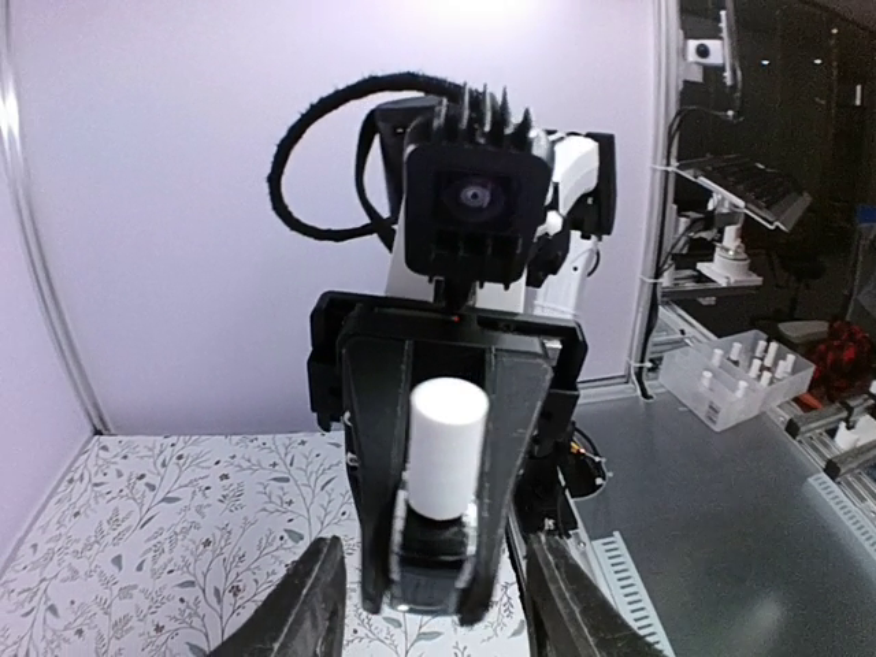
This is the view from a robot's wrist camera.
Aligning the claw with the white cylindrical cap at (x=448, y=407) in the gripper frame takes 0.003 m to the right and 0.030 m up.
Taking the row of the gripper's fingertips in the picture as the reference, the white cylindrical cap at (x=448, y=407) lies above it.
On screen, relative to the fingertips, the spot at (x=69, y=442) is higher.
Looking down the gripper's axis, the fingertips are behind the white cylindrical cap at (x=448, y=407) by 0.016 m.
